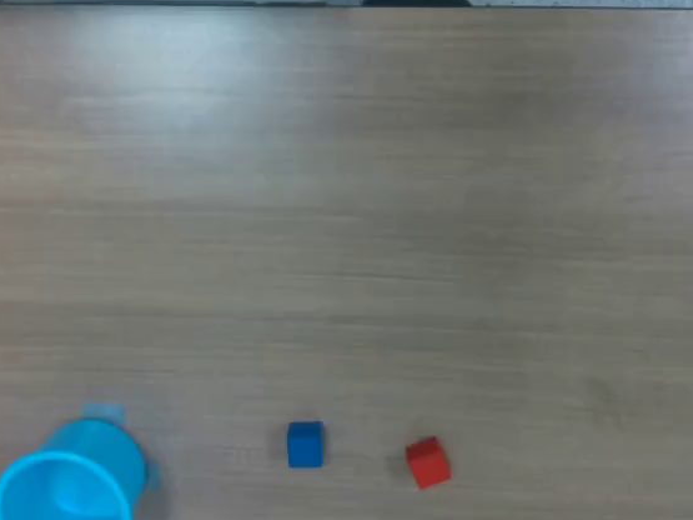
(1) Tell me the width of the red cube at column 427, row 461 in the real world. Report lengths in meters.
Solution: 0.029
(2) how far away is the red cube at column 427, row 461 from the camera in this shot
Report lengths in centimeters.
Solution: 56.2
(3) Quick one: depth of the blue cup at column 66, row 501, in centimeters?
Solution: 61.1
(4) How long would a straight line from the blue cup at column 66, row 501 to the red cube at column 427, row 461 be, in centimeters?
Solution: 28.6
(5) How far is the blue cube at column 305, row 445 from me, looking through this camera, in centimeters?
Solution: 56.3
